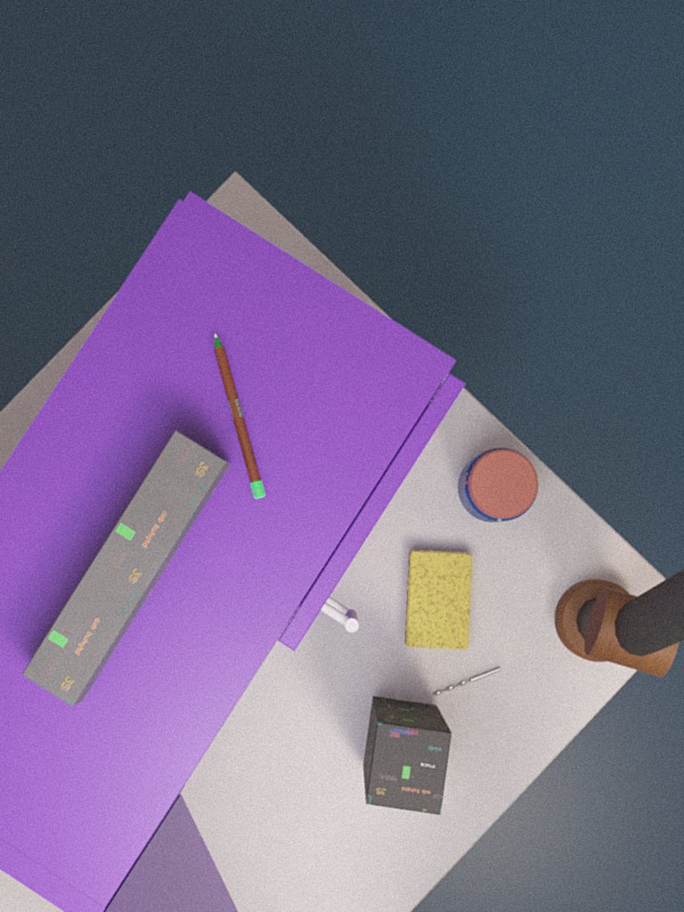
Question: What's the range from the camera to the jar near x=498, y=485 in feet?
Answer: 4.2 feet

Question: Compare the sponge near x=438, y=599 with the point at x=85, y=894: which one is closer to the camera?
Answer: the point at x=85, y=894

Question: Depth check: which is nearer the camera, the point at x=510, y=423 or the box near x=406, y=755?
Answer: the box near x=406, y=755

Question: Depth-wise, the point at x=114, y=386 or the point at x=571, y=477: which comes first?
Answer: the point at x=114, y=386

Question: Estimate the true distance between the jar near x=498, y=485 and the sponge near x=438, y=599. Report lengths in feet.
Answer: 0.5 feet

Question: What's the distance to the point at x=421, y=761 from the camera position in feet?
Answer: 3.9 feet

